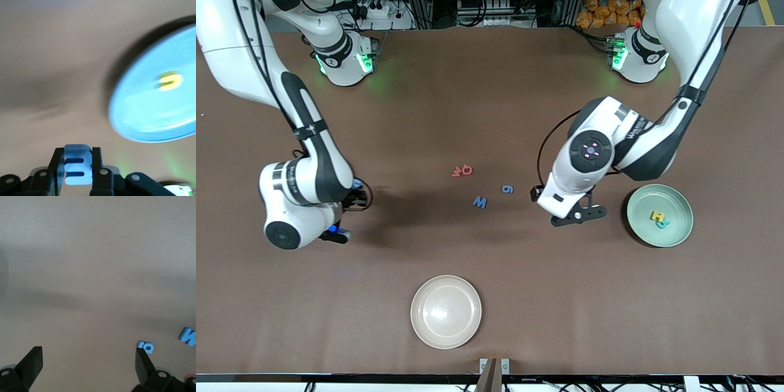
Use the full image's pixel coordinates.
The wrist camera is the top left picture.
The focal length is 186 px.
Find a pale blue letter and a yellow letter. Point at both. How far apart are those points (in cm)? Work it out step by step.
Pale blue letter: at (77, 164), depth ≈ 14.3 cm
Yellow letter: at (168, 81), depth ≈ 22.0 cm
Offset across the image ≈ 12.3 cm
Depth offset = 22.0 - 14.3 = 7.7 cm
Straight-line distance = sqrt(offset across the image^2 + depth offset^2) = sqrt(12.3^2 + 7.7^2) = 14.5 cm
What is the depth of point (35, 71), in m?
0.194
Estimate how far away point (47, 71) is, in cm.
19.7
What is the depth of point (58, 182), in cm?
12.8
